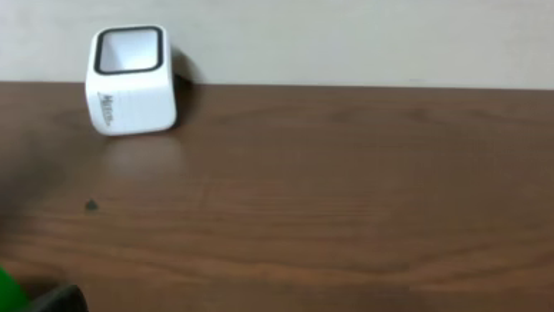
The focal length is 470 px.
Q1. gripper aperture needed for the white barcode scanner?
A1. 84 mm

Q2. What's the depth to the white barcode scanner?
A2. 472 mm

